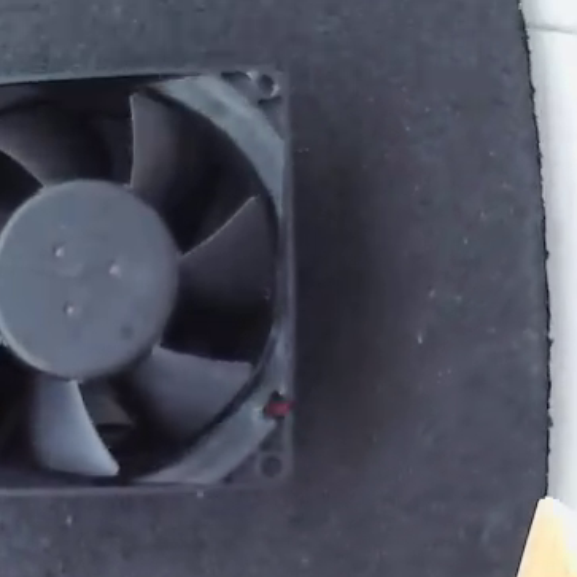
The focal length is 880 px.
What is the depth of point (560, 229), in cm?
22.8
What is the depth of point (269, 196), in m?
0.195
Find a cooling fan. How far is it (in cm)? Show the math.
Location: (91, 280)
Opposite edges: (82, 78), (93, 484)
Span in pixels = sqrt((93 - 82)**2 + (484 - 78)**2) = 406 px
Real span ~ 9.3 cm
Distance from the camera = focal length * real span / span in pixels = 880 * 9.3 / 406 = 20.2 cm
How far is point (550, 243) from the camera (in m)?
0.228
